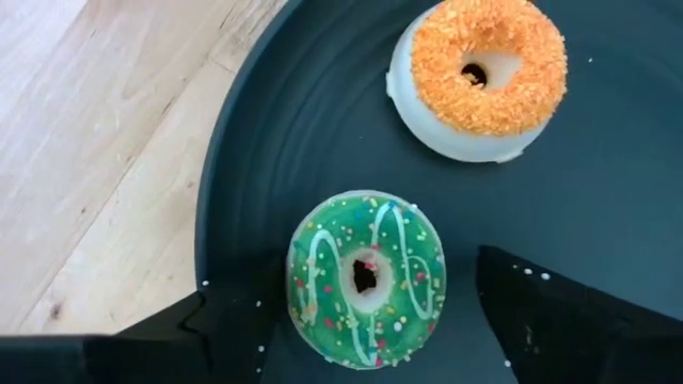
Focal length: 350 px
Is the direct distance between the small orange donut at column 477, row 78 and the gripper's fingertips over 4 centimeters?
Yes

Which way must the round black plate at column 267, row 127 move to reach the small orange donut at column 477, row 78, left or right?
Right

To place the small orange donut at column 477, row 78 at the small green donut at column 364, row 280, which direction across the image would it travel, left or right?
Left

